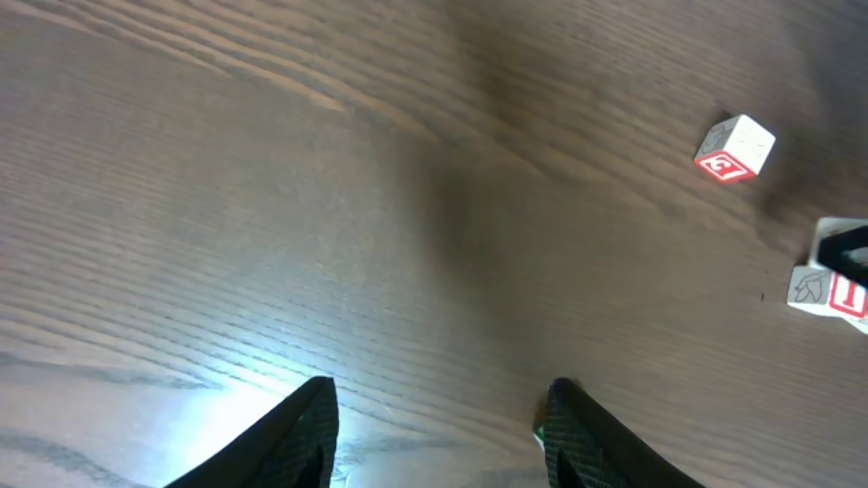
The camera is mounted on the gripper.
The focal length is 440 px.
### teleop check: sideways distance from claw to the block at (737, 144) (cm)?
For the block at (737, 144): 19.6cm right.

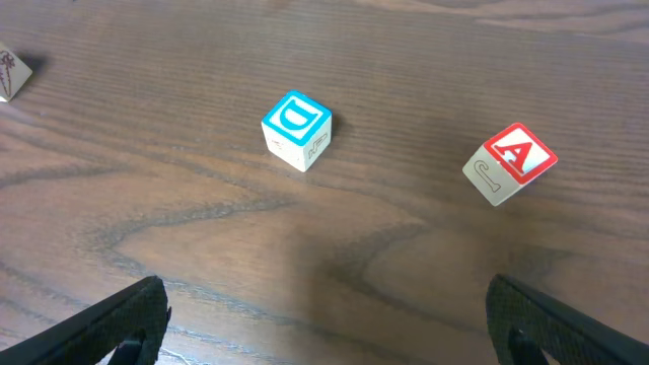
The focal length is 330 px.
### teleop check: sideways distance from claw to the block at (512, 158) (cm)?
For the block at (512, 158): 10.0cm right.

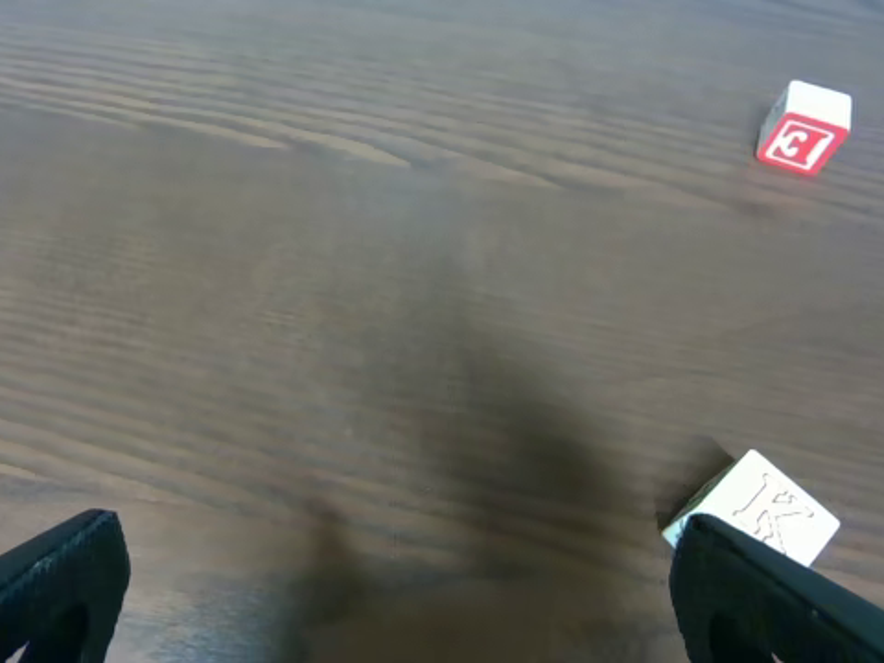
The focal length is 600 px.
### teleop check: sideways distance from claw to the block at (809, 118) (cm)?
For the block at (809, 118): 19.9cm right.

